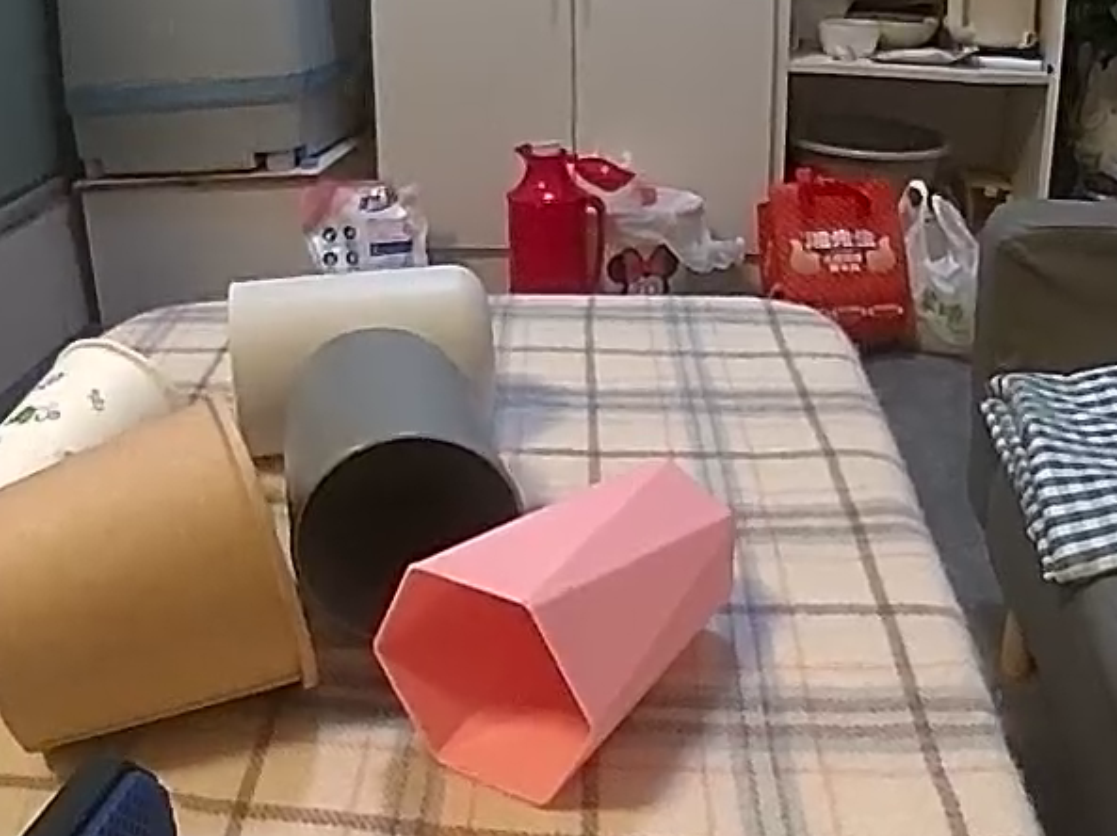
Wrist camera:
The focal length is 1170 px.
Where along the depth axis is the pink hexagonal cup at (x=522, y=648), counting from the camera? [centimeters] 29.0
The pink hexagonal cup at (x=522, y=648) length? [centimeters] 10.7
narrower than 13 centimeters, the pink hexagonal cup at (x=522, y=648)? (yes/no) Yes
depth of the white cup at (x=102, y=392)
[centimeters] 36.9
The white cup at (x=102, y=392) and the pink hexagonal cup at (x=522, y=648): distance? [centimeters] 18.9
